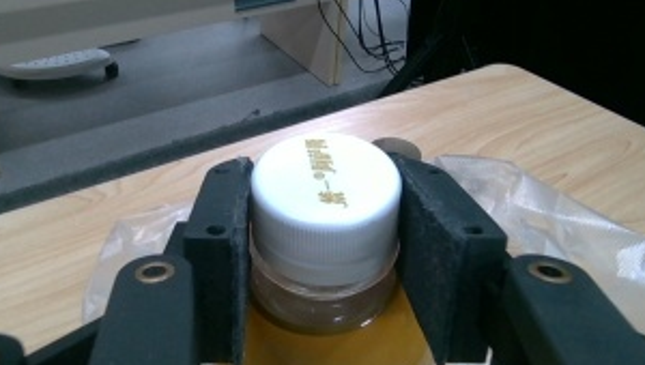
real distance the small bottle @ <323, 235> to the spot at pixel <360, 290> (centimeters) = 1.3
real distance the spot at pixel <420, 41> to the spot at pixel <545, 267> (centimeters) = 149.1
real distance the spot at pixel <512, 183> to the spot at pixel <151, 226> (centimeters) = 21.0
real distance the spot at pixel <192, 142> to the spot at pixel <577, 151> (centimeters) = 117.7
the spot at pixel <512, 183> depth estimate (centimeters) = 28.8
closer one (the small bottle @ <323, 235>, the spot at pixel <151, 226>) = small bottle @ <323, 235>
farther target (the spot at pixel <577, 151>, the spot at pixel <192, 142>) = spot at pixel <192, 142>
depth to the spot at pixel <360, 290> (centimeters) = 8.3
